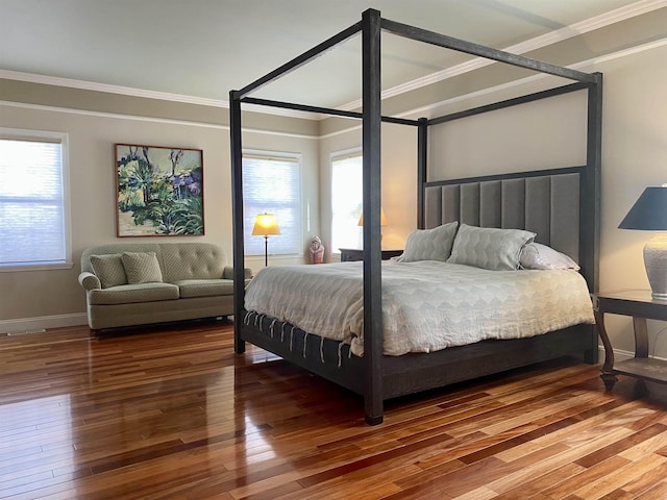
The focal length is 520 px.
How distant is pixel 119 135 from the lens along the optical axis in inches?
235

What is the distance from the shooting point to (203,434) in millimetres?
2689

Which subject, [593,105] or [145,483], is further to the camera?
[593,105]

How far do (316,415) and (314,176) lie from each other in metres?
4.89

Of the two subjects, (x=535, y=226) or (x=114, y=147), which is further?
(x=114, y=147)

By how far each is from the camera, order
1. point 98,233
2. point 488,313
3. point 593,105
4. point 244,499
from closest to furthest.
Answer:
point 244,499, point 488,313, point 593,105, point 98,233

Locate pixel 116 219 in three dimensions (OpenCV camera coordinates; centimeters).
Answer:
(-249, -35, 598)

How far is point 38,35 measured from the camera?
4.25 m

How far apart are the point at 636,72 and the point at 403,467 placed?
10.9 feet

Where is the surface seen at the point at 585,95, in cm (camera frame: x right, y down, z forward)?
(198, -122, 411)

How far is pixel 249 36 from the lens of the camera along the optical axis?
431 centimetres

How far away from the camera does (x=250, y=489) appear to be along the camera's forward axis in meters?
2.12

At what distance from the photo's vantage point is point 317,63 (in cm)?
503

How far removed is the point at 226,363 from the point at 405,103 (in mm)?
3471

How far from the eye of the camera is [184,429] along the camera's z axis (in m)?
2.77

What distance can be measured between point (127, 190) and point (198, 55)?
1.99 meters

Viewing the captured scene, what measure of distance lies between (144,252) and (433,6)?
4.00 m

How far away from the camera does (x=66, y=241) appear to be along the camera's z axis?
225 inches

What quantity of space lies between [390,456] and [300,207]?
5182 millimetres

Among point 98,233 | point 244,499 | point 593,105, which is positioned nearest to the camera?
point 244,499

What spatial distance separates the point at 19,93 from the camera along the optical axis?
539 centimetres

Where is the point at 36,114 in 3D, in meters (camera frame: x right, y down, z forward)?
(-3.12, -1.43, 5.49)
